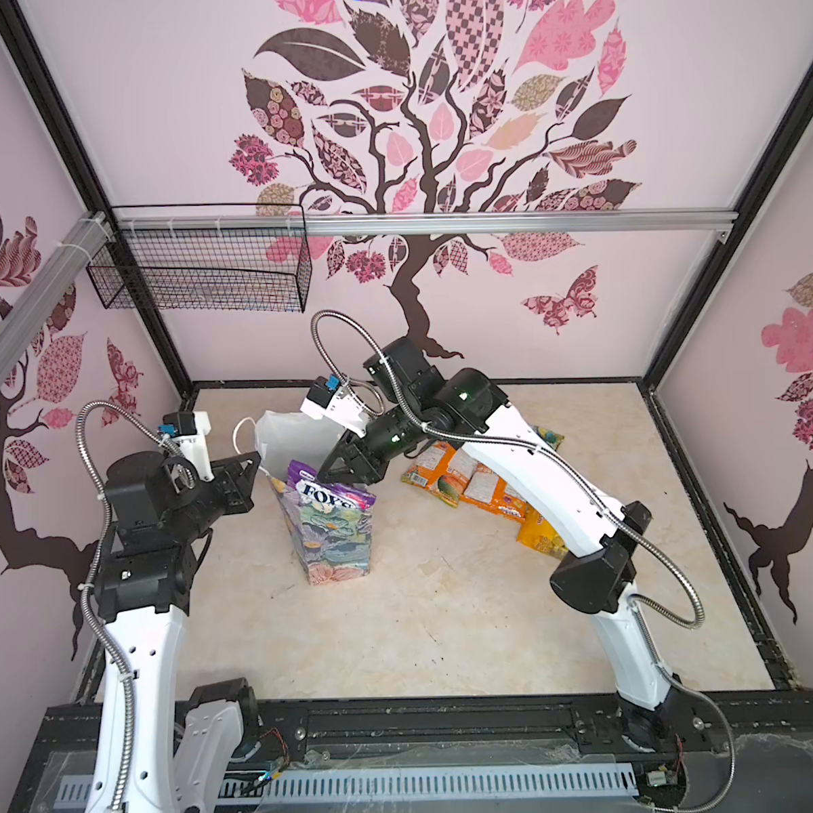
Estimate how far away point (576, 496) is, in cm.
52.2
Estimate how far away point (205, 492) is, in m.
0.60
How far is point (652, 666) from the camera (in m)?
0.62
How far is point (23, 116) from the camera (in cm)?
74.0
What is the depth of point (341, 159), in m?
0.87
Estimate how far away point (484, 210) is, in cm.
95.0
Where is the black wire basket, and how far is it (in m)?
(269, 270), 0.816 m
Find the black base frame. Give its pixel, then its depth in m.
(803, 755), 0.736 m
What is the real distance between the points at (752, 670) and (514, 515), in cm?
45.7
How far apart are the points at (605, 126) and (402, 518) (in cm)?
79.2
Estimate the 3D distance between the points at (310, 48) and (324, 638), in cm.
94.1
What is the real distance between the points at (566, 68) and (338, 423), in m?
0.67
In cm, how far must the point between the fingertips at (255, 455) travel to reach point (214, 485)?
10.8
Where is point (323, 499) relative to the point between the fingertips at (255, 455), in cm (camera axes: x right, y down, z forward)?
10.0, 6.3, -0.5
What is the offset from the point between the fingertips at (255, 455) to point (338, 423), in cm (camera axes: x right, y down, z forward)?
13.2, -4.5, -8.8
